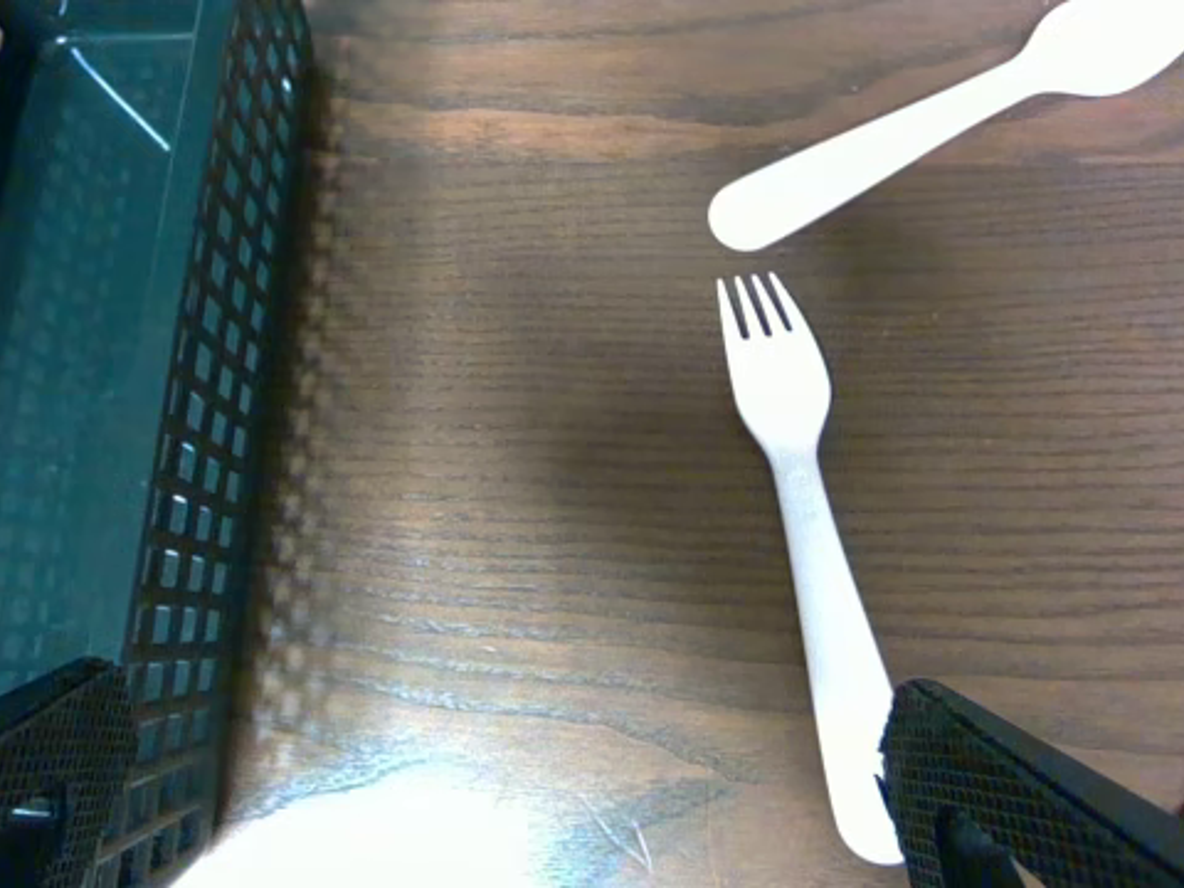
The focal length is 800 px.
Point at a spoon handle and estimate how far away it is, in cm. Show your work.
Position in the image: (795, 188)
Endpoints: (713, 232), (1024, 77)
Apparent size = √((1024 − 713)² + (232 − 77)²) = 347 px
True size ≈ 10.7 cm
Depth = focal length × true size / apparent size = 800 × 10.7 / 347 = 24.7 cm
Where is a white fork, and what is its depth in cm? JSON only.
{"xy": [773, 353], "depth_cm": 22.2}
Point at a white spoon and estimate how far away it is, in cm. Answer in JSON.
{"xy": [1108, 40], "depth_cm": 23.7}
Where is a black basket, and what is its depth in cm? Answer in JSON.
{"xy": [6, 164], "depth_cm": 26.5}
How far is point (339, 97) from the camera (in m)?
0.266
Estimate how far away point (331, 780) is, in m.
0.214
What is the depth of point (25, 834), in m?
0.078
